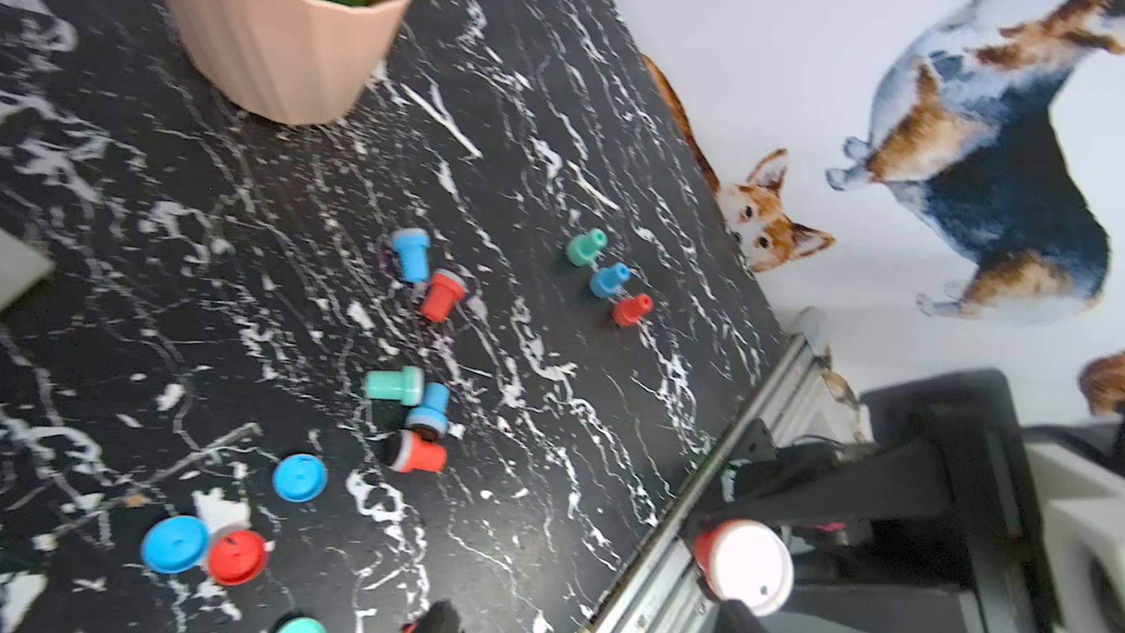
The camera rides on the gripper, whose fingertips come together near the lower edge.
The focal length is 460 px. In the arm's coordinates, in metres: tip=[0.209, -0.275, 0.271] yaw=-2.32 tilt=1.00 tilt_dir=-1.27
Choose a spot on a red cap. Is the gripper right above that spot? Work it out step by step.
Red cap: at (236, 561)
Going straight down, the gripper lands at: (336, 571)
Gap right in the picture ≈ -0.052 m
Gap up in the picture ≈ 0.006 m
Picture right, in the arm's axes = (cos(yaw), sin(yaw)) = (cos(-2.32), sin(-2.32)) = (-0.681, -0.732)
Picture up, in the arm's axes = (-sin(yaw), cos(yaw)) = (0.732, -0.681)
Move = gap right × picture right + gap up × picture up = -0.052 × (-0.681, -0.732) + 0.006 × (0.732, -0.681) = (0.040, 0.034) m
Goal = tip + move = (0.209, -0.275) + (0.040, 0.034) = (0.249, -0.241) m
Distance to move = √(0.040² + 0.034²) = 0.052 m
Lined up (within 0.02 m)? 0.052 ≥ 0.02, so no
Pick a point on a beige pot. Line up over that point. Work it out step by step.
Beige pot: at (286, 50)
Going straight down, the gripper lands at: (336, 571)
Gap right in the picture ≈ -0.085 m
Gap up in the picture ≈ 0.261 m
Picture right, in the arm's axes = (cos(yaw), sin(yaw)) = (cos(-2.32), sin(-2.32)) = (-0.681, -0.732)
Picture up, in the arm's axes = (-sin(yaw), cos(yaw)) = (0.732, -0.681)
Move = gap right × picture right + gap up × picture up = -0.085 × (-0.681, -0.732) + 0.261 × (0.732, -0.681) = (0.249, -0.116) m
Goal = tip + move = (0.209, -0.275) + (0.249, -0.116) = (0.458, -0.391) m
Distance to move = √(0.249² + (-0.116)²) = 0.275 m
Lined up before moving (within 0.02 m)? 0.275 ≥ 0.02, so no
